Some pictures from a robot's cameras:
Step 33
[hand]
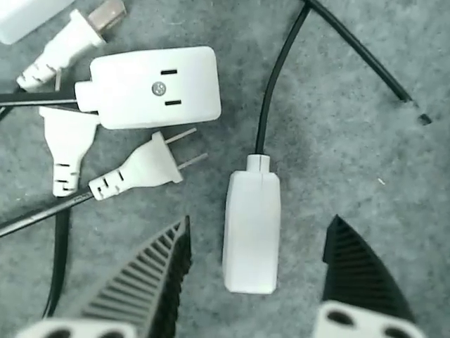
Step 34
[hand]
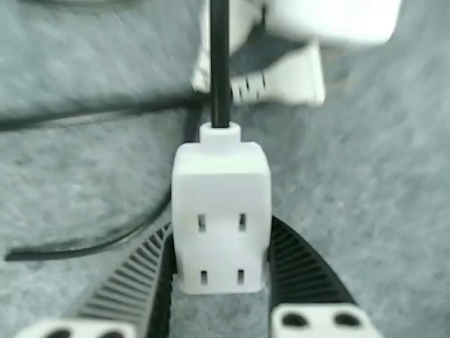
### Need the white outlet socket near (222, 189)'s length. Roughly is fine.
The longest side of the white outlet socket near (222, 189) is approximately 6 centimetres.

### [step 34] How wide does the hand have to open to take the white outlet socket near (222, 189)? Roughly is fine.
The width of the white outlet socket near (222, 189) is 3 centimetres.

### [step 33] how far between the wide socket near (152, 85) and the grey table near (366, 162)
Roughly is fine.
A straight line from the wide socket near (152, 85) to the grey table near (366, 162) would be 11 centimetres long.

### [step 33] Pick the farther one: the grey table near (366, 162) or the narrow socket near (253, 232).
Between the grey table near (366, 162) and the narrow socket near (253, 232), the one lying at greater depth is the grey table.

